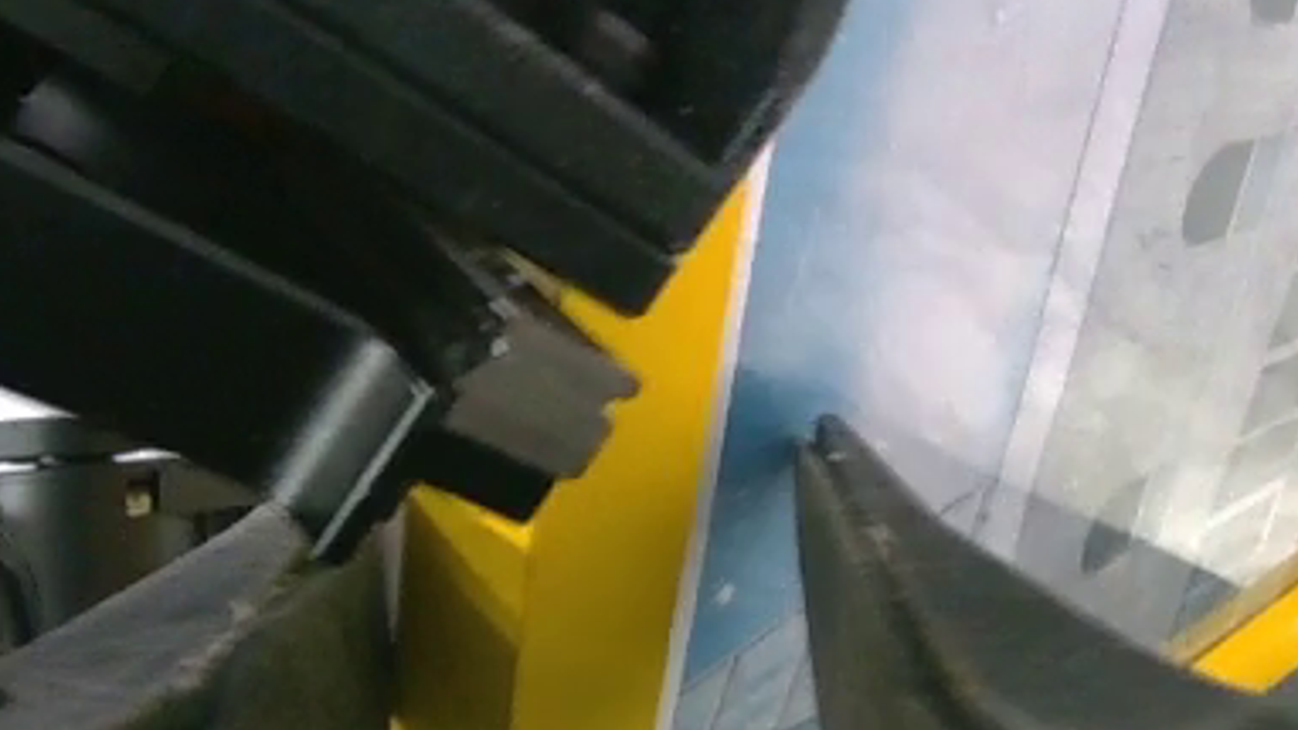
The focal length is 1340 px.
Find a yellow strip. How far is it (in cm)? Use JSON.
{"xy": [538, 626], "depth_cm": 11.4}
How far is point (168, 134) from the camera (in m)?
0.070
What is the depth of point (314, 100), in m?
0.063
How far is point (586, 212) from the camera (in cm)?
7.5
